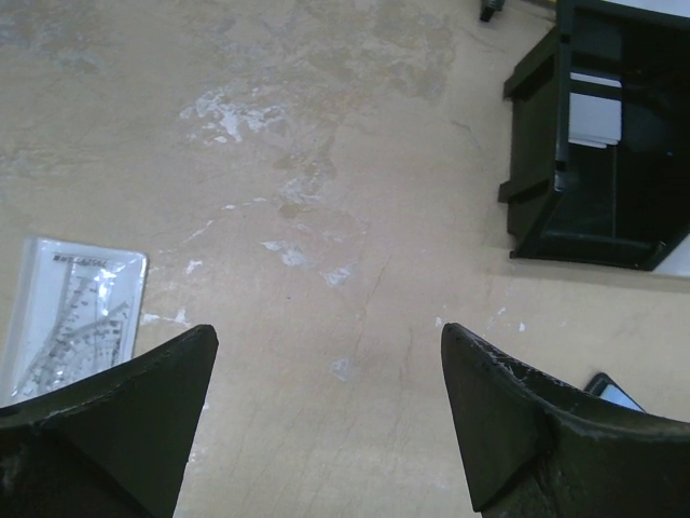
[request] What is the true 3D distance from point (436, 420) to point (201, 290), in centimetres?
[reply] 20.4 centimetres
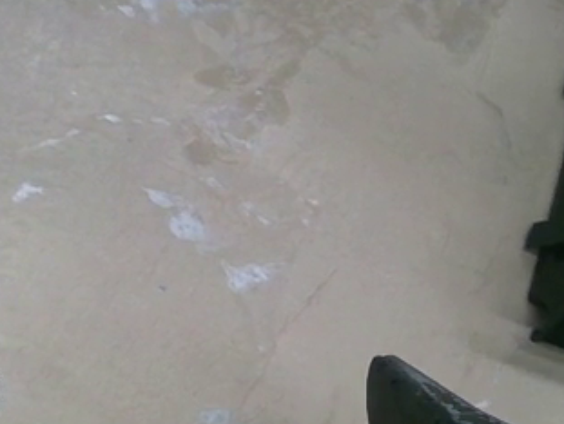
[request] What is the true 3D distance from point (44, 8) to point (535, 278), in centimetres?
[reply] 27.7 centimetres
